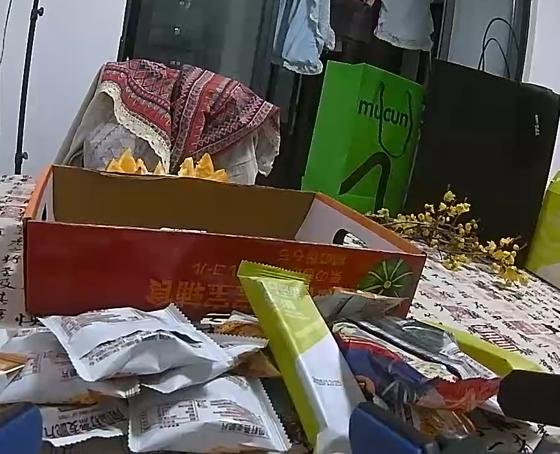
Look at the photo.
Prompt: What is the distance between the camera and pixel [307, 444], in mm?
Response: 243

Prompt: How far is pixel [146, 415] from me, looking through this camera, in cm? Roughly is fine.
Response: 21

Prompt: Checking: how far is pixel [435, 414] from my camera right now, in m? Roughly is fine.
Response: 0.25

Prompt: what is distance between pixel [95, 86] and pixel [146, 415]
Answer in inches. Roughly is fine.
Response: 52

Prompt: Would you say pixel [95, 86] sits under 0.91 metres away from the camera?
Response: no

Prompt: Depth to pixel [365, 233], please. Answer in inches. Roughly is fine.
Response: 20

